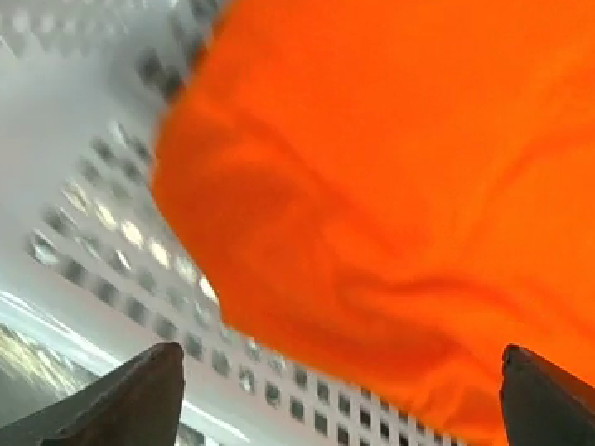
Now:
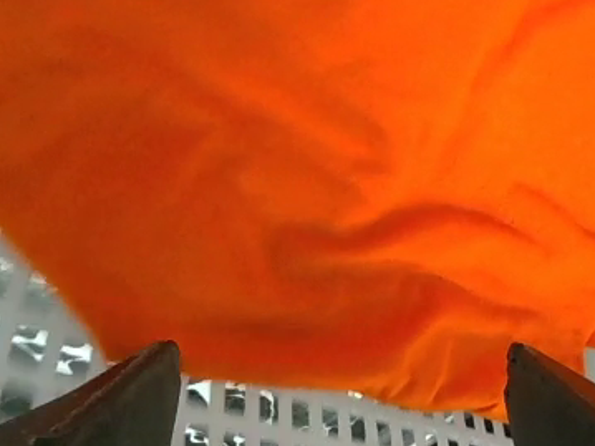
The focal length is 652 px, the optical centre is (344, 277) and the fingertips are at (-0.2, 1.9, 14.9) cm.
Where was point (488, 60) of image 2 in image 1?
[500, 177]
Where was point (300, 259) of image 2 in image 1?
[358, 293]
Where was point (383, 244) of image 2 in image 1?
[417, 297]
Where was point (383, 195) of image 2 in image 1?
[420, 262]
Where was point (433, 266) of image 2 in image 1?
[453, 322]
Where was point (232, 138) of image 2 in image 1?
[321, 201]
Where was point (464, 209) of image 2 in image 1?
[480, 286]
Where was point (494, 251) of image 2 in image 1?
[501, 322]
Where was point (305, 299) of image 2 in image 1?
[358, 321]
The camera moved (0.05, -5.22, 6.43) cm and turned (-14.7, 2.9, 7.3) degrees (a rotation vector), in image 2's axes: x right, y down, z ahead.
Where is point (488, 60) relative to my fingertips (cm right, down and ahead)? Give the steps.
In image 1: (500, 177)
Lens distortion: small
With the camera's turn undone = (500, 177) rotated by (14.7, -2.9, -7.3) degrees = (450, -22)
Shift in y = -22 - 60 = -82 px
Pixels from centre = -22 - 277 = -299 px
Depth = (focal length · move down - pixels from centre · move ahead) / shift = (652 · (-5.22) - (-299) · 6.43) / (-82) = (-3403.44 - (-1922.57)) / (-82) = -1480.87 / (-82) = 18.1 cm
Right of the camera = (x - centre x) · depth / focal length = (488 - 344) · 18.1 / 652 = 4.0 cm
Down from the camera = (y - centre y) · depth / focal length = (60 - 277) · 18.1 / 652 = -6.0 cm
Offset = (right, down, depth) - fingertips = (4.0, -6.0, 18.1) - (-0.2, 1.9, 14.9) = (4.2, -7.9, 3.2) cm
Would the fingertips close on that exact spot? no
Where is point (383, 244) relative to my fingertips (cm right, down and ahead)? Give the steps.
In image 1: (417, 297)
Lens distortion: small
With the camera's turn undone = (417, 297) rotated by (14.7, -2.9, -7.3) degrees = (376, 120)
Shift in y = 120 - 244 = -124 px
Pixels from centre = 120 - 277 = -157 px
Depth = (focal length · move down - pixels from centre · move ahead) / shift = (652 · (-5.22) - (-157) · 6.43) / (-124) = (-3403.44 - (-1009.51)) / (-124) = -2393.93 / (-124) = 19.3 cm
Right of the camera = (x - centre x) · depth / focal length = (383 - 344) · 19.3 / 652 = 1.2 cm
Down from the camera = (y - centre y) · depth / focal length = (244 - 277) · 19.3 / 652 = -1.0 cm
Offset = (right, down, depth) - fingertips = (1.2, -1.0, 19.3) - (-0.2, 1.9, 14.9) = (1.4, -2.9, 4.4) cm
Would the fingertips close on that exact spot? no
